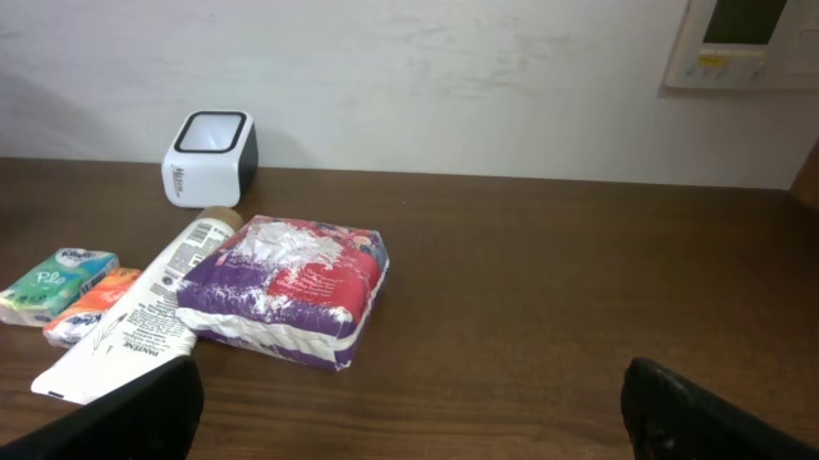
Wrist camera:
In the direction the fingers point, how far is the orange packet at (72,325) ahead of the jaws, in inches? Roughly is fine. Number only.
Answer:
7
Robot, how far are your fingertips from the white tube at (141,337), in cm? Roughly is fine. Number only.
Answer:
26
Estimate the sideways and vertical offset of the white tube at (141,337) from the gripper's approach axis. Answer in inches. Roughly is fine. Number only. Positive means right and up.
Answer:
[-7, -4]
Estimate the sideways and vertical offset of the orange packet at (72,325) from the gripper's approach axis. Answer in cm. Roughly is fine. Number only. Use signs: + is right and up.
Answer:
[-24, -12]
